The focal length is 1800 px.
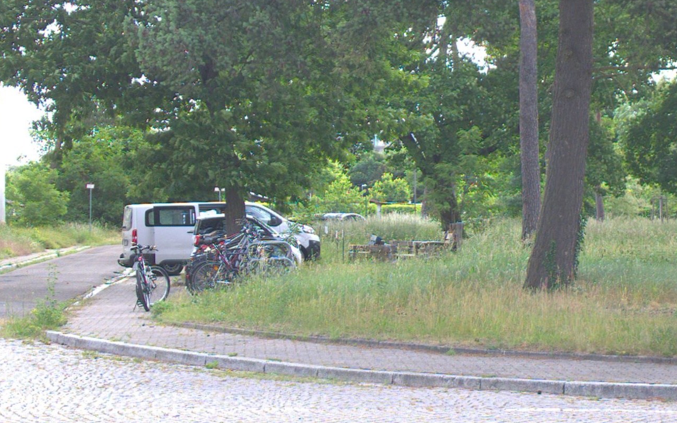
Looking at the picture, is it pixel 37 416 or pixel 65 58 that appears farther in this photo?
pixel 65 58

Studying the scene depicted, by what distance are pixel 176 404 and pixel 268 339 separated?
637 cm

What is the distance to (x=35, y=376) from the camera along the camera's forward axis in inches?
671

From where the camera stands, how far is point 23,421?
42.8 feet

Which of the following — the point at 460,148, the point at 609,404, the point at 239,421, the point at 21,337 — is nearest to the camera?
the point at 239,421

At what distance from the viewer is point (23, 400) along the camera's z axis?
1490 centimetres

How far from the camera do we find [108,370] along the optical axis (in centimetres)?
1802

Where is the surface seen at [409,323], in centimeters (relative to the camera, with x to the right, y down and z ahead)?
(80, 125, 2034)

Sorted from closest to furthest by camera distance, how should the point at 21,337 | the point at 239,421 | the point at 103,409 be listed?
the point at 239,421, the point at 103,409, the point at 21,337

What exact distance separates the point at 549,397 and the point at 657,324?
13.3 ft

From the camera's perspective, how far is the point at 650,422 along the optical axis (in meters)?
13.0

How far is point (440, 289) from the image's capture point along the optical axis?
24853mm

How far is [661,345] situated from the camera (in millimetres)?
17419

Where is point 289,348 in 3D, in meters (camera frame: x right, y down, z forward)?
(-0.53, 1.48, 19.62)

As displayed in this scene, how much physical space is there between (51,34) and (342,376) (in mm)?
20485

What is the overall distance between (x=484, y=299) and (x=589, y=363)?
523 centimetres

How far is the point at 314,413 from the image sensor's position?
13551 millimetres

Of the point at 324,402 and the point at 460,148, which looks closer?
the point at 324,402

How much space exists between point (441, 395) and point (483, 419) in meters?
2.48

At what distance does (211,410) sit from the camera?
45.8ft

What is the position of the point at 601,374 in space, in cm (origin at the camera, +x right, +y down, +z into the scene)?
(244, 151, 1671)

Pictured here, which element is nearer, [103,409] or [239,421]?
[239,421]

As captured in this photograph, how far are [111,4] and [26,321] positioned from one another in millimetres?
10875
